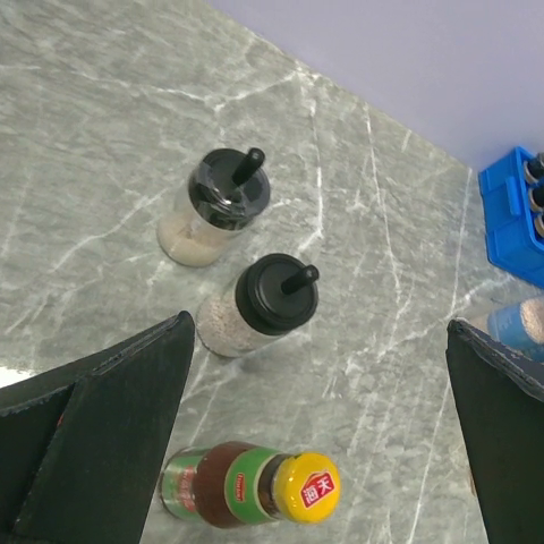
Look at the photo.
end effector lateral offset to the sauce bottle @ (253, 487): Left by 0.037m
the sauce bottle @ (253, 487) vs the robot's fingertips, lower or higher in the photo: Lower
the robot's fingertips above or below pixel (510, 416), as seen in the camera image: Above
